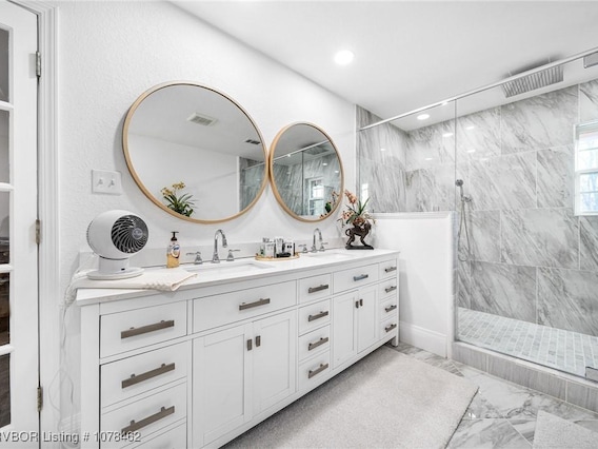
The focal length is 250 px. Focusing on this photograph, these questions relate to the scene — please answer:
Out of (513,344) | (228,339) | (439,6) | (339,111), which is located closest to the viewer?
(228,339)

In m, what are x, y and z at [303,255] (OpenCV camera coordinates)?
(0.05, 0.27, 2.21)

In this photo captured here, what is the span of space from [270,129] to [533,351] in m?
2.76

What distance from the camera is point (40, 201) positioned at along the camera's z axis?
1.28 m

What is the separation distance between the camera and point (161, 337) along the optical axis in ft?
3.43

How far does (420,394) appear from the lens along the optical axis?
1631mm

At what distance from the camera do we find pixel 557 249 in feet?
7.83

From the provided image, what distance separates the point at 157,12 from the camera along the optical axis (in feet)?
5.38

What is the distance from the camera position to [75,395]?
1320mm

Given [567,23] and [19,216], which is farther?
[567,23]

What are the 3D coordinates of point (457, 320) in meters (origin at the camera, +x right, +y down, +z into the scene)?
(1.39, 0.84, 2.14)

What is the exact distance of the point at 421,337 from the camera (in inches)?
89.3

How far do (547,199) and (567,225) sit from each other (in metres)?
0.29

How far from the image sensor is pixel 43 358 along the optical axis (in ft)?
4.16

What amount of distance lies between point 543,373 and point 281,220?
2.15m

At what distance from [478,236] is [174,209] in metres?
3.20

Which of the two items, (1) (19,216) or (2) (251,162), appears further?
(2) (251,162)

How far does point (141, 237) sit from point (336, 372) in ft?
4.78

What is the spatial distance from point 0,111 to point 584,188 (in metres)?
3.88

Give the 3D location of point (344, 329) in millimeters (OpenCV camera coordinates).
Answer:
(332, 745, 1787)

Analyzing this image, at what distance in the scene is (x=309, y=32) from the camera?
1879mm

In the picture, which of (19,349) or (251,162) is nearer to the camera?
(19,349)

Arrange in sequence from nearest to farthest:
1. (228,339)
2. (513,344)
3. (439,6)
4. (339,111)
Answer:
(228,339) → (439,6) → (513,344) → (339,111)
